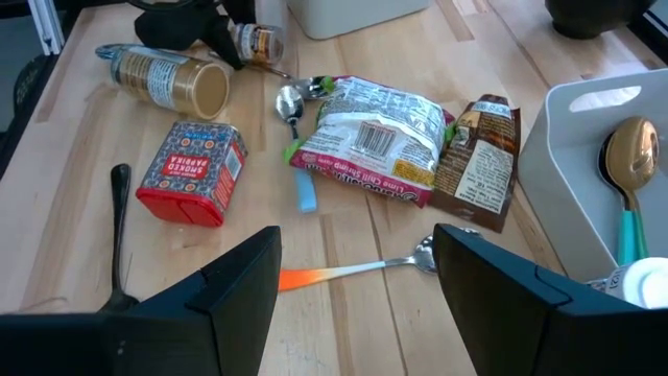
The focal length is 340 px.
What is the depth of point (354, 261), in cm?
27.7
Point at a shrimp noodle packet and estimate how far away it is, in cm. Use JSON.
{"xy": [371, 137], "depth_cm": 28.1}
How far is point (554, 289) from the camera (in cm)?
6.6
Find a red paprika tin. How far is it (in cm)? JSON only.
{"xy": [193, 172], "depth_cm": 28.0}
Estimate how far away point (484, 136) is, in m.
0.311
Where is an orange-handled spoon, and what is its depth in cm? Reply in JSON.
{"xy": [355, 271], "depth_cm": 27.1}
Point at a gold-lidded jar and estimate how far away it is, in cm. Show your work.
Pixel: (168, 77)
Edges: (110, 66), (227, 95)
Span in pixels = √((227 - 110)² + (95 - 66)²) = 121 px
Physical span ≈ 12.5 cm
Distance = focal length × physical span / span in pixels = 340 × 12.5 / 121 = 35.1 cm
